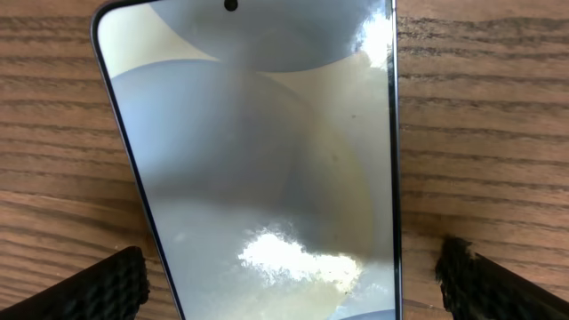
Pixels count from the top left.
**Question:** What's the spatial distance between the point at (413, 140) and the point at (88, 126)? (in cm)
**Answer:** 9.8 centimeters

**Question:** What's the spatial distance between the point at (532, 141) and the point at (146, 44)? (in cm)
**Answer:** 11.0 centimeters

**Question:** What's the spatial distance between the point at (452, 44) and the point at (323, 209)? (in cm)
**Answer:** 5.7 centimeters

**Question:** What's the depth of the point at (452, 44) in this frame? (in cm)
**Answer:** Depth: 7.6 centimeters.

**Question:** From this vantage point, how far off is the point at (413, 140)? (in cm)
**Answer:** Around 8.4 centimeters.

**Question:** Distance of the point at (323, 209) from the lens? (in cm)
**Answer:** I'd estimate 8.4 centimeters.

